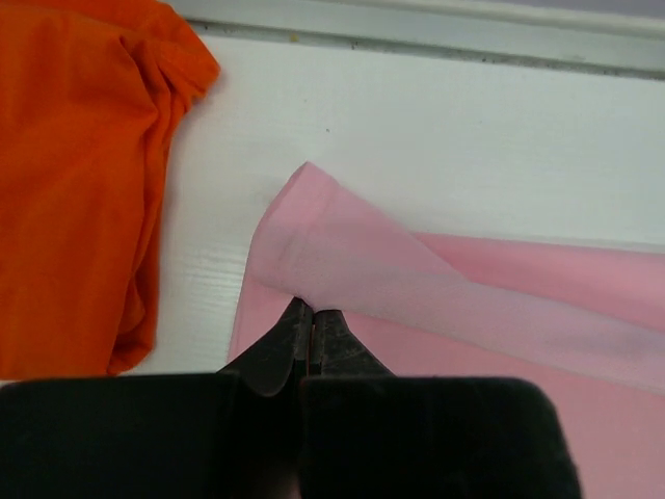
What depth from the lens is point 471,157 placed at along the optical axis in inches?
9.22

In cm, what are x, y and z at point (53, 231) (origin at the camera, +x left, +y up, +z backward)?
(14.2, 1.2, -20.2)

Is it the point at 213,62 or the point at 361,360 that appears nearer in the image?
the point at 361,360

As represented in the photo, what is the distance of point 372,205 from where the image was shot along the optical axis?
232 millimetres

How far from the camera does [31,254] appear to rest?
201mm

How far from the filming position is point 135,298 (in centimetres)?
21.0

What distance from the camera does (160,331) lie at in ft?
0.752

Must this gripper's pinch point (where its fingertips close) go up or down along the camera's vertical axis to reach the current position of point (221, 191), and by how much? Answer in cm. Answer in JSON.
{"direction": "up", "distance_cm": 5.2}

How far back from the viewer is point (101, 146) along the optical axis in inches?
8.10

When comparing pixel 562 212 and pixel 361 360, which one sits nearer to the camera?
pixel 361 360

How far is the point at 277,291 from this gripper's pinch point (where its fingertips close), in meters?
0.071

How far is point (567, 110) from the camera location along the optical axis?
236 millimetres

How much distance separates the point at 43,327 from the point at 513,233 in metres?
0.252

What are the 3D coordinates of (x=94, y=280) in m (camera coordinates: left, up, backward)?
(0.119, -0.012, -0.198)

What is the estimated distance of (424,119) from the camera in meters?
0.235

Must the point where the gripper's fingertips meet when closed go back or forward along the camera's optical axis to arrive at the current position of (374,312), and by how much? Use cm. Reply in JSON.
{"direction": "forward", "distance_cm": 6.8}

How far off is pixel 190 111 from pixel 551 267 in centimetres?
22.2

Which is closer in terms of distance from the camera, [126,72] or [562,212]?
[126,72]

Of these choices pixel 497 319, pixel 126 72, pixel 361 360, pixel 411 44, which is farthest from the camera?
pixel 411 44

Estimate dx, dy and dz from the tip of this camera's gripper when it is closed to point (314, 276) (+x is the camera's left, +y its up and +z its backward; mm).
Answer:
(5, 6, -62)

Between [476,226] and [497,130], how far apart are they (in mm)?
57

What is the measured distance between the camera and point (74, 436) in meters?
0.031

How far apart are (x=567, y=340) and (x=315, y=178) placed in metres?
0.165

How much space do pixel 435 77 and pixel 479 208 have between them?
80 mm

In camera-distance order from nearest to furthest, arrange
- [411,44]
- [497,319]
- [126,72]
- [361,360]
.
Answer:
[361,360], [126,72], [497,319], [411,44]

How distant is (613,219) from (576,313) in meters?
0.062

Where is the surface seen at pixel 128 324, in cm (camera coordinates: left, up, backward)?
(10.9, -3.6, -21.2)
